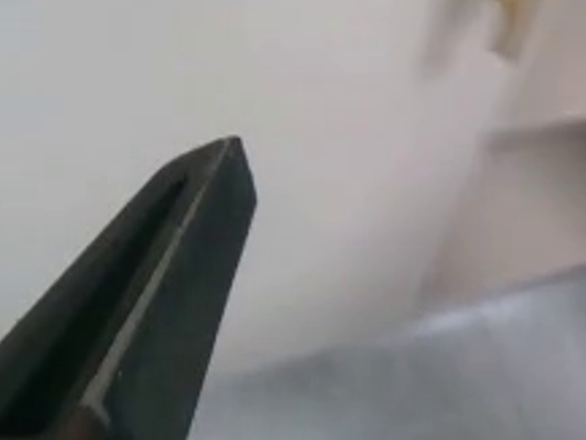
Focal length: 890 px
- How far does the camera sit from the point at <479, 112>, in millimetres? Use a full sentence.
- From the lens, the point at <479, 112> is about 503 millimetres away.
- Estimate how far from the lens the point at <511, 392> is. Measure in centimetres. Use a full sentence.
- Seen from the camera, the point at <511, 392> lies at a depth of 90.2 centimetres.
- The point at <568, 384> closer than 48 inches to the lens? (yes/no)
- yes
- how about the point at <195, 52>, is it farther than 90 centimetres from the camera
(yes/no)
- no
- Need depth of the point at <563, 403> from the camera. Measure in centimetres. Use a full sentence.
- The range from the camera to the point at <563, 403> is 90.2 centimetres.
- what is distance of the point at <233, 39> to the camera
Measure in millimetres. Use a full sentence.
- From the viewpoint of this photo, the point at <233, 39> is 385 millimetres away.
